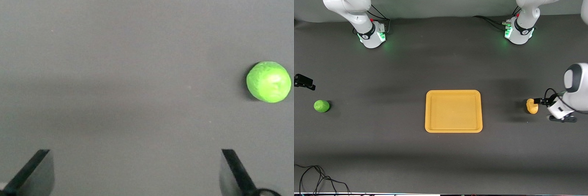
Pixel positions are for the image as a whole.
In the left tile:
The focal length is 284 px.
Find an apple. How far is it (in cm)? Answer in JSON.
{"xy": [268, 80], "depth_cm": 49.8}
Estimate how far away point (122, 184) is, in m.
0.61
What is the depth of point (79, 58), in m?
0.56
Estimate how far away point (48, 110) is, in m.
0.58
